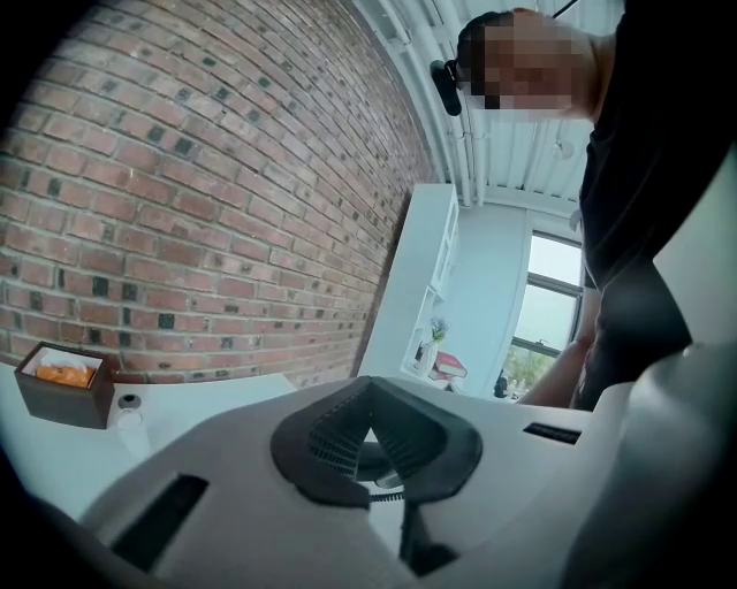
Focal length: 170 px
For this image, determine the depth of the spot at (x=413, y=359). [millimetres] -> 1167
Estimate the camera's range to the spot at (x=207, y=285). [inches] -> 14.3
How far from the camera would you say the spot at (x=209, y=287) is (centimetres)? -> 36.7
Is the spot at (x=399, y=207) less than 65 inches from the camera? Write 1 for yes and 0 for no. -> 1
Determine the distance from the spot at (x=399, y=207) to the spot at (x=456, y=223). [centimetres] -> 51.9
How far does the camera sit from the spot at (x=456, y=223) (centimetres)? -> 123.7
